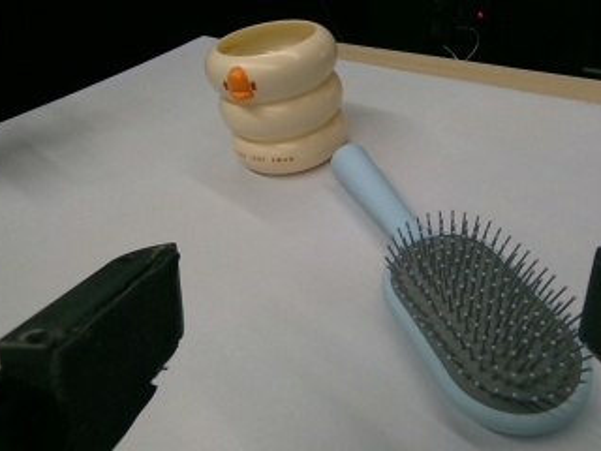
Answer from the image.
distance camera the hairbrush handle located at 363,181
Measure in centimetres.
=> 28.8 cm
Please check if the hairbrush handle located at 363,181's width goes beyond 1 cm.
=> Yes
